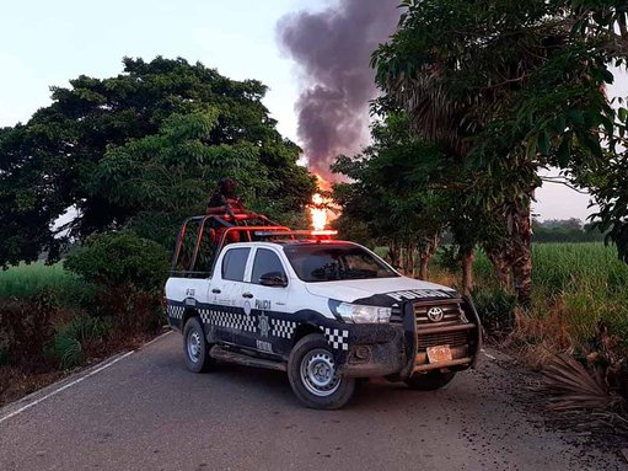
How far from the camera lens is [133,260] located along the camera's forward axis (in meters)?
14.1

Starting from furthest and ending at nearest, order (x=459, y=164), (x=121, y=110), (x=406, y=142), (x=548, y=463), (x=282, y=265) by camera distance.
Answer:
(x=121, y=110) > (x=406, y=142) > (x=459, y=164) > (x=282, y=265) > (x=548, y=463)

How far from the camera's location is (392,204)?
45.0ft

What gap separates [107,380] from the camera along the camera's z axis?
8472 mm

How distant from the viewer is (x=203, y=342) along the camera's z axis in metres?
8.78

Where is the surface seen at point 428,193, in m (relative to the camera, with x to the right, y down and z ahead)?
(2.24, -0.82, 12.08)

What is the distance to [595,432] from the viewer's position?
5677mm

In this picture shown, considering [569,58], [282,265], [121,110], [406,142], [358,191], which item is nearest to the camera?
[569,58]

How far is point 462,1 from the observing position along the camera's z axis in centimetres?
718

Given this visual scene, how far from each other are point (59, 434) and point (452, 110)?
820 centimetres

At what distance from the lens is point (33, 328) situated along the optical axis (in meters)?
10.3

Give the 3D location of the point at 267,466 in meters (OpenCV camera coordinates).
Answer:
(-0.37, 1.84, 4.89)

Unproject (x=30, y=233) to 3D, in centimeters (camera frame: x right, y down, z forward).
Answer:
(-1031, -9, 2239)

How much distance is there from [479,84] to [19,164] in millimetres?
18203

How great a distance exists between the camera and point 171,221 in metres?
17.6

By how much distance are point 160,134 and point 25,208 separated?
524cm

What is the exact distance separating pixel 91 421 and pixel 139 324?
6.65 m

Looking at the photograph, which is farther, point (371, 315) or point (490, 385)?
point (490, 385)

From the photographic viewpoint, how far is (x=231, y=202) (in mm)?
10931

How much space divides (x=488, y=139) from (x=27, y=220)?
20105 mm

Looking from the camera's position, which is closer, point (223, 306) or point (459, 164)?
point (223, 306)

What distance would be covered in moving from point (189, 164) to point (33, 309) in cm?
770

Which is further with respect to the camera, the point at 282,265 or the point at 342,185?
the point at 342,185
